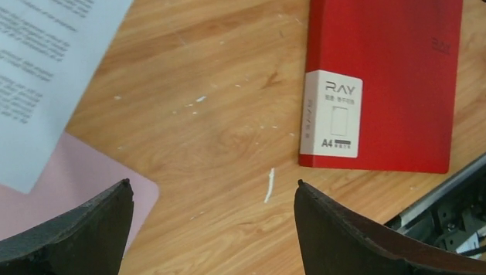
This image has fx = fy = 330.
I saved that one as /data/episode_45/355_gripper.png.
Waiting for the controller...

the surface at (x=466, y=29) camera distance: 463mm
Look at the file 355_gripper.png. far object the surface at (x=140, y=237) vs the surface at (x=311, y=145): the surface at (x=311, y=145)
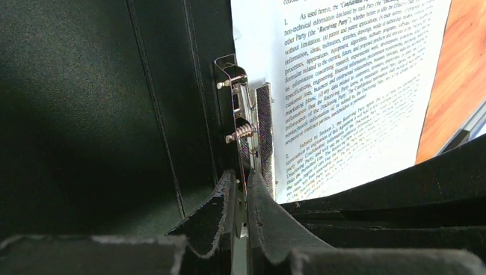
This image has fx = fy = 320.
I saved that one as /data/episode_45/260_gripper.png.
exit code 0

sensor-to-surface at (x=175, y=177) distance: 130mm
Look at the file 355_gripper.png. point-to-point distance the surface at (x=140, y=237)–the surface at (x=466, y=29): 479mm
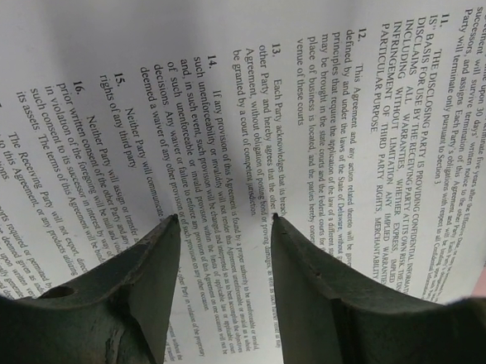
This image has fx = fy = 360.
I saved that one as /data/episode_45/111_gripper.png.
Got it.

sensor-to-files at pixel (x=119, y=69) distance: 112mm
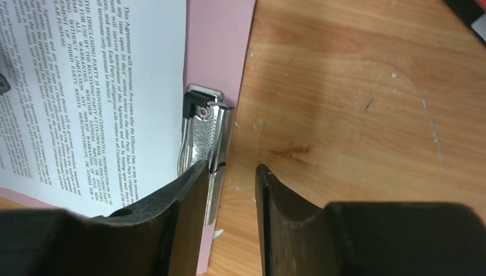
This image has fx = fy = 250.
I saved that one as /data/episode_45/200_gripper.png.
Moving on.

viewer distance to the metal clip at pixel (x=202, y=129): 144mm
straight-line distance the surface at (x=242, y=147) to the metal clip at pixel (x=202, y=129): 26mm
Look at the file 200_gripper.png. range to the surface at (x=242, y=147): 151mm
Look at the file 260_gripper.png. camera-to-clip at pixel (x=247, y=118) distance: 140mm
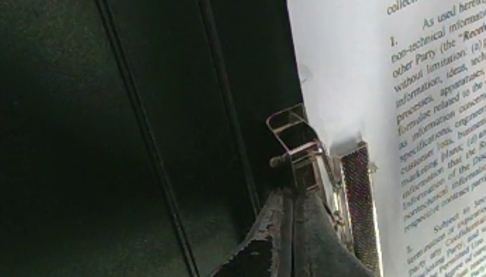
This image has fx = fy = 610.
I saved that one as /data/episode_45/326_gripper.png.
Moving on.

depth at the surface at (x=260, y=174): 147mm
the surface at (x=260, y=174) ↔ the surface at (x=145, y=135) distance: 32mm
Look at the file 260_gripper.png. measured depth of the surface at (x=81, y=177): 105mm
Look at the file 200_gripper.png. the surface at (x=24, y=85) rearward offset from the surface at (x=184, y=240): 77mm
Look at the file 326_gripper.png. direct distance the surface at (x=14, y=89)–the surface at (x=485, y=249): 164mm
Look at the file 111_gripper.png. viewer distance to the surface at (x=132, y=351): 72mm
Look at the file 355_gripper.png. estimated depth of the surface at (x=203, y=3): 291mm
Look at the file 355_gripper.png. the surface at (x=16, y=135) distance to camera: 224mm
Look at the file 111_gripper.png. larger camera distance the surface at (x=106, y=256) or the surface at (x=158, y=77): the surface at (x=106, y=256)
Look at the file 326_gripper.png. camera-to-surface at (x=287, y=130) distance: 144mm
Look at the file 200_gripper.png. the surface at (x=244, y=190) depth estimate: 164mm
